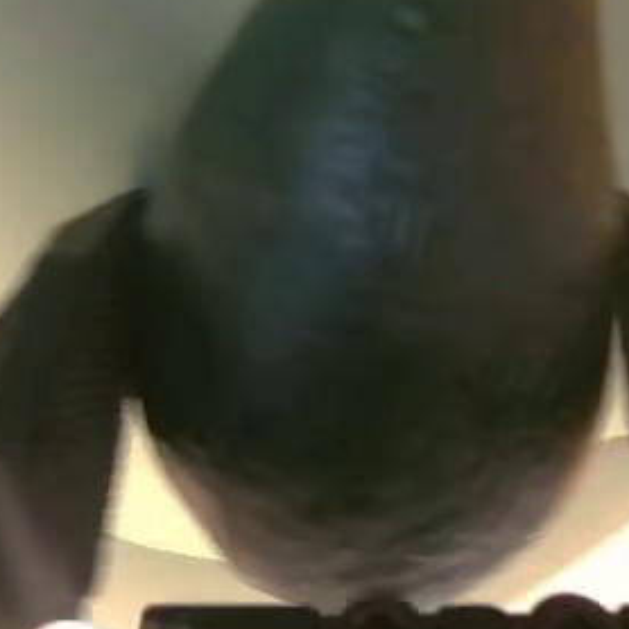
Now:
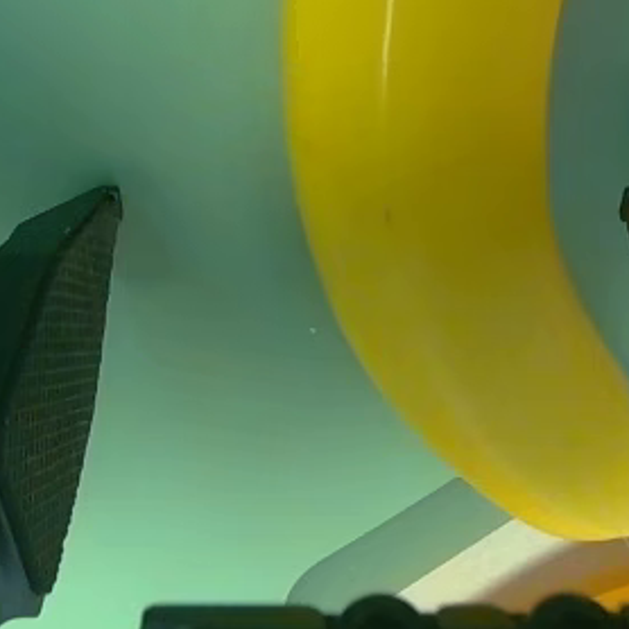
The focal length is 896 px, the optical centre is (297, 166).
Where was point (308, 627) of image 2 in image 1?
on the gripper
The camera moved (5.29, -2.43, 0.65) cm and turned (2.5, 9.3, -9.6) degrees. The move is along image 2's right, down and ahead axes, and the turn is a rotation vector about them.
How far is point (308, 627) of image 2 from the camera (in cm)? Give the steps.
In image 1: it moves with the camera, so can't triangulate
Depth by eye ≈ 6.2 cm
